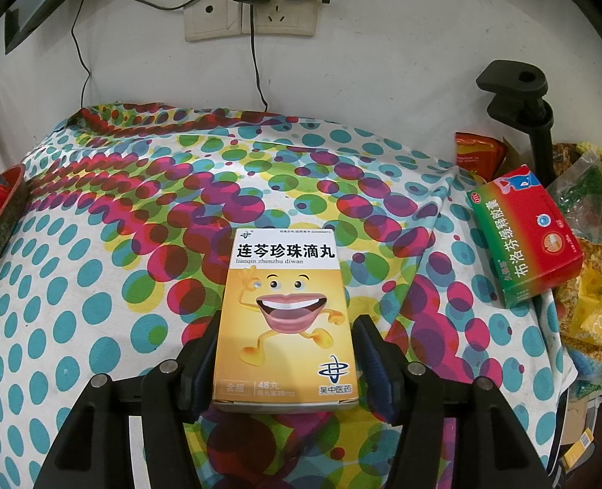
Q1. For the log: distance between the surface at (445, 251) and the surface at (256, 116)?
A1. roughly 26.2 centimeters

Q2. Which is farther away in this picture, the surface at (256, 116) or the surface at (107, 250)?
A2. the surface at (256, 116)

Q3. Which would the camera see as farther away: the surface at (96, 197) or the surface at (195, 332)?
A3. the surface at (96, 197)

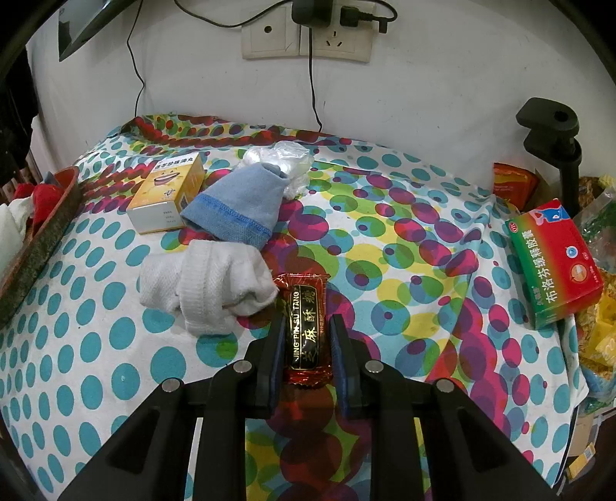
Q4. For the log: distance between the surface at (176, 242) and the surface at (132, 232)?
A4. roughly 5.8 centimeters

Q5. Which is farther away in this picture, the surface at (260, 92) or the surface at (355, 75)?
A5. the surface at (260, 92)

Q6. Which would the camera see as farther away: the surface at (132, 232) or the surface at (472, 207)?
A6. the surface at (472, 207)

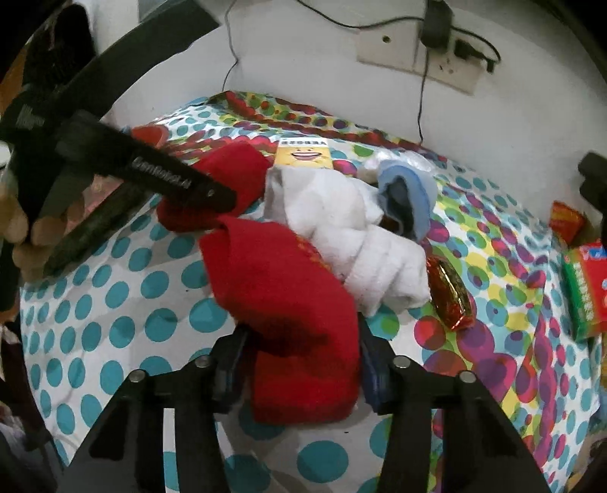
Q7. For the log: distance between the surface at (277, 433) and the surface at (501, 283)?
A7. roughly 19.9 centimeters

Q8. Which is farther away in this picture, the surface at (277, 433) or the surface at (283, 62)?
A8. the surface at (283, 62)

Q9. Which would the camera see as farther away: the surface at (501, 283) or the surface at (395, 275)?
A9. the surface at (501, 283)

